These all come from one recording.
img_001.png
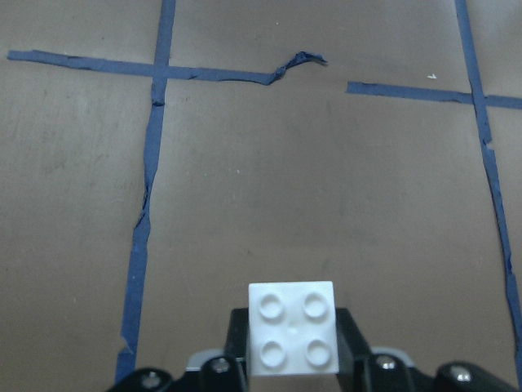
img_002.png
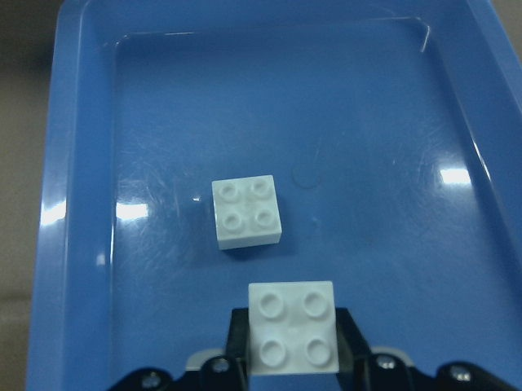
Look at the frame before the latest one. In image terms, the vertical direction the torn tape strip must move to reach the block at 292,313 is down.
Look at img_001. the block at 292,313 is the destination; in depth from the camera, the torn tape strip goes closer
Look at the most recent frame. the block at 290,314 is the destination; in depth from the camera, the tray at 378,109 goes closer
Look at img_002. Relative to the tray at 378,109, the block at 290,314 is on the left in the image.
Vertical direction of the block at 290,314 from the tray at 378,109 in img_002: down
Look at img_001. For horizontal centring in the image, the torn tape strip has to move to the left.
